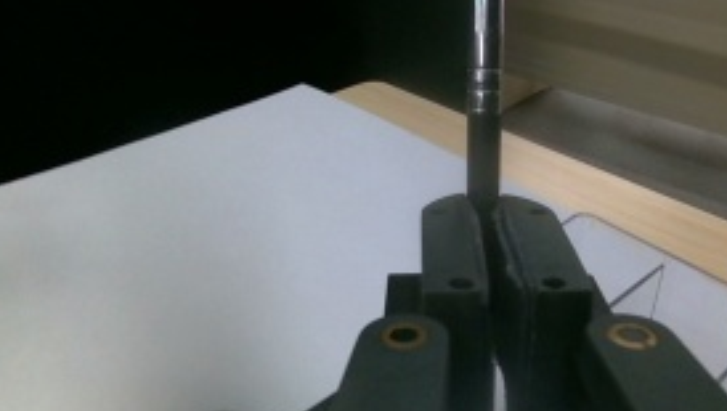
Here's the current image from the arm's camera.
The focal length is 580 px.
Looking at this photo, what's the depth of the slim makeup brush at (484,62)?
~8.3 cm

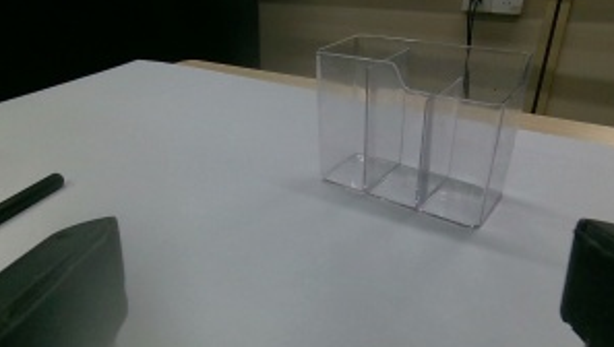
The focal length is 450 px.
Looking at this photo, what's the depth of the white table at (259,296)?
~24.5 cm

